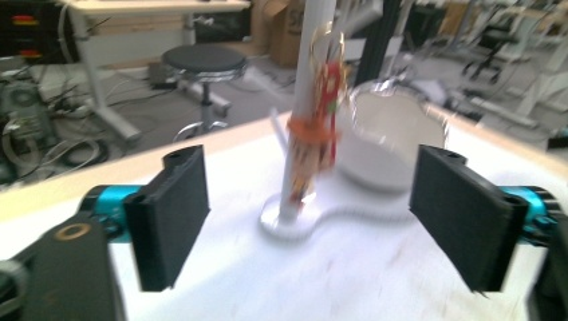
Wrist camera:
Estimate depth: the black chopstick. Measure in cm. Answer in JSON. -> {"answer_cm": null}
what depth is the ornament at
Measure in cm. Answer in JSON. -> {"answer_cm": 19.7}
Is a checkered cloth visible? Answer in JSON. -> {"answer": false}
